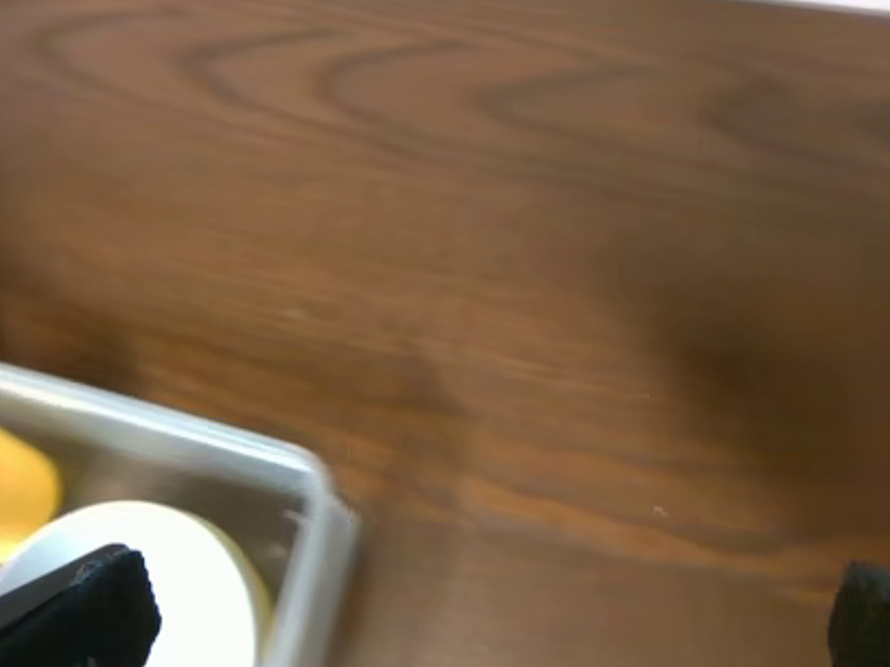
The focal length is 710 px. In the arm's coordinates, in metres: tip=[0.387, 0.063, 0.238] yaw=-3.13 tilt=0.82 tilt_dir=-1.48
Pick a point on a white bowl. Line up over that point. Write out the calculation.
White bowl: at (208, 589)
Where the gripper would land: (532, 634)
Error right in the image ≈ -0.141 m
Error up in the image ≈ 0.018 m
Image right, in the arm's axes = (cos(yaw), sin(yaw)) = (cos(-3.13), sin(-3.13)) = (-1.000, -0.012)
Image up, in the arm's axes = (-sin(yaw), cos(yaw)) = (0.012, -1.000)
Move = error right * image right + error up * image up = -0.141 * (-1.000, -0.012) + 0.018 * (0.012, -1.000) = (0.141, -0.016) m
Target = tip + move = (0.387, 0.063) + (0.141, -0.016) = (0.528, 0.047) m
Distance to move = sqrt(0.141^2 + (-0.016)^2) = 0.142 m
Lined up before moving (within 0.02 m)? 0.142 >= 0.02, so no
